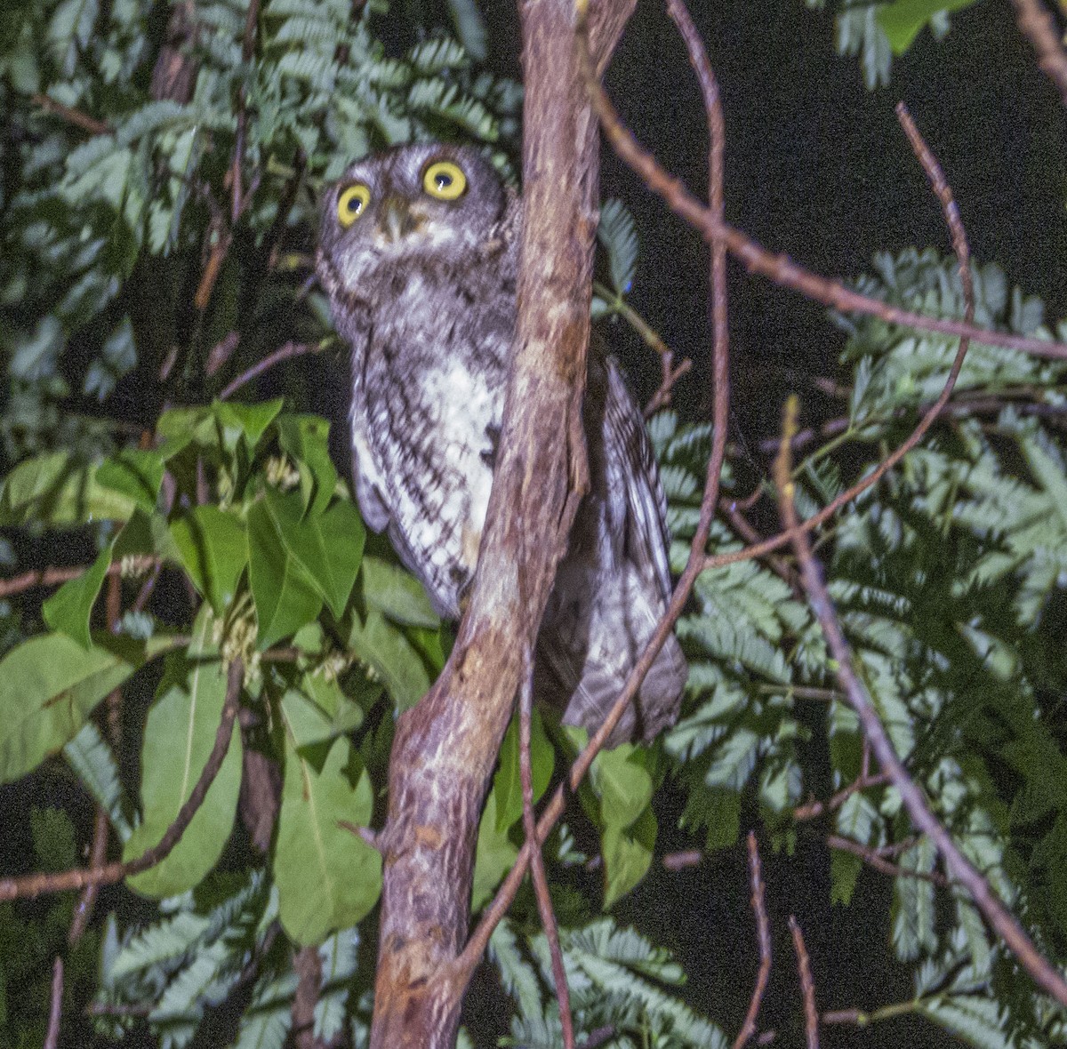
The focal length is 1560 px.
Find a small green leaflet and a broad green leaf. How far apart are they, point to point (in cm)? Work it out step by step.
Small green leaflet: at (277, 581), depth ~ 45.6 cm
Broad green leaf: at (185, 765), depth ~ 48.9 cm
Offset in the image plane ~ 6.8 cm
Depth offset = 48.9 - 45.6 = 3.3 cm
Straight-line distance = sqrt(offset in the image plane**2 + depth offset**2) = sqrt(6.8**2 + 3.3**2) = 7.6 cm
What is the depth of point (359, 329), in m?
0.590
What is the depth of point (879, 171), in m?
0.542
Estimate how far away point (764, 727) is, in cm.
53.1
